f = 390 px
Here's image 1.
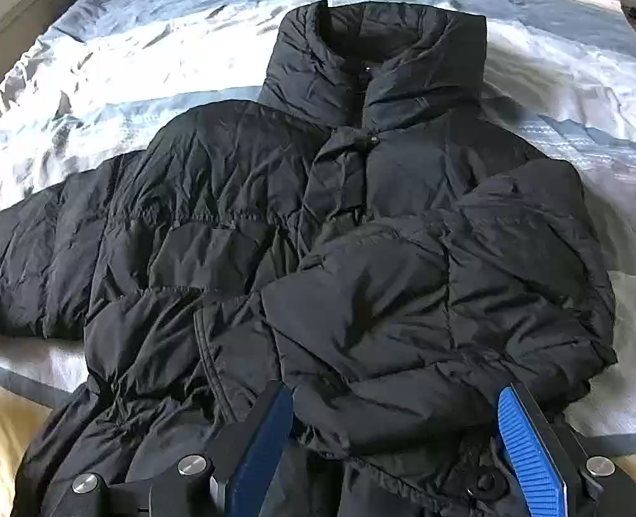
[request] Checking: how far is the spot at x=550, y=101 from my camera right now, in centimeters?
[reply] 45.8 centimetres
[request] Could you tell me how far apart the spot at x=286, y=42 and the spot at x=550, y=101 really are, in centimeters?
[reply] 37.4 centimetres
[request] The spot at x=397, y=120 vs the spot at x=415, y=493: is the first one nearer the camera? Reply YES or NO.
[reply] NO
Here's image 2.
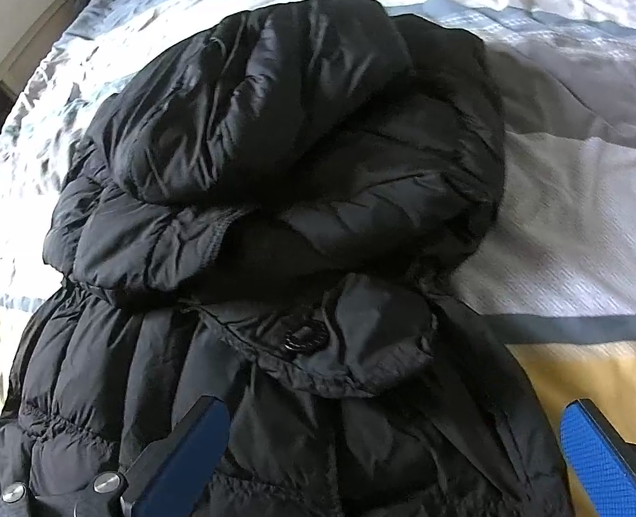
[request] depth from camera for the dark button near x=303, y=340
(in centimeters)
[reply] 23.0 centimetres
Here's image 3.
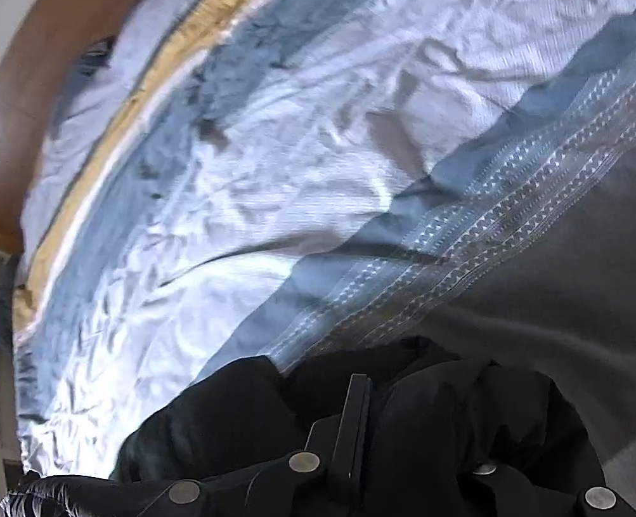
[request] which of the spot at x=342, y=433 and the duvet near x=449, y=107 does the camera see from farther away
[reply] The duvet near x=449, y=107
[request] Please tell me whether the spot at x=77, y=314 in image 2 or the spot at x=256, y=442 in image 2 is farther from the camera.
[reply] The spot at x=77, y=314 in image 2
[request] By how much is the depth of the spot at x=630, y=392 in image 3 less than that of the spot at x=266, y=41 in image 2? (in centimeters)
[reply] 12.6 centimetres
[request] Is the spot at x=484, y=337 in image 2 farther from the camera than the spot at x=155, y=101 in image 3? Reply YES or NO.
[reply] NO
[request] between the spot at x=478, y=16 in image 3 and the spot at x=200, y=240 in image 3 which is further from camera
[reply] The spot at x=200, y=240 in image 3
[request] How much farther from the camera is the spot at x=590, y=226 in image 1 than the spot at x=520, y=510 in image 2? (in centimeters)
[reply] 11.8 centimetres
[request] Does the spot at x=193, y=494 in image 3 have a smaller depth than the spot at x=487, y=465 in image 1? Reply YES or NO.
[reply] YES
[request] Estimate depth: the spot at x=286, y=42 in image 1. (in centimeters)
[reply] 45.6 centimetres
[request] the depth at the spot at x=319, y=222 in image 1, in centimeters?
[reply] 36.6 centimetres
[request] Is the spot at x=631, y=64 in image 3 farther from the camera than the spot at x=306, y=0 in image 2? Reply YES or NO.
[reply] NO
